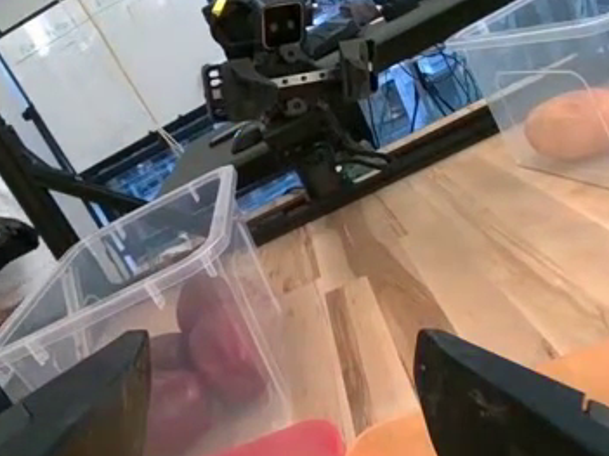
camera range to the point at (257, 318):
42.0 centimeters
closer to camera (the point at (549, 113) vs the point at (481, 410)):
the point at (481, 410)
the point at (568, 160) / the point at (549, 113) distance:
5.2 centimeters
farther from viewpoint the point at (505, 2) vs the point at (99, 205):
the point at (505, 2)
estimated depth of the point at (521, 198):
55.6 centimeters
distance camera to the point at (568, 160):
53.8 centimeters
